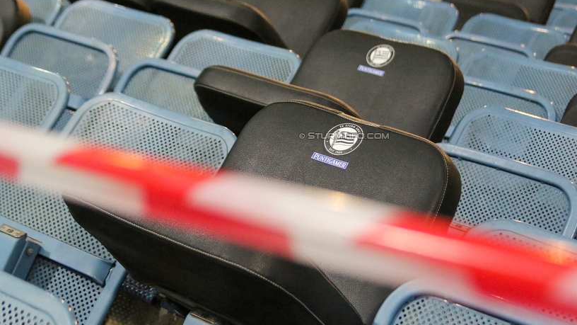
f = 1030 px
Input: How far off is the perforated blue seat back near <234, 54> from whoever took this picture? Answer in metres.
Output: 2.99
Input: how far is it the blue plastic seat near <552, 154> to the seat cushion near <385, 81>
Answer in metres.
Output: 0.47
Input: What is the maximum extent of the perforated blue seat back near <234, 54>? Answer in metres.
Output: 0.36
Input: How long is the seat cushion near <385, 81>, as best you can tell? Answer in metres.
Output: 0.42
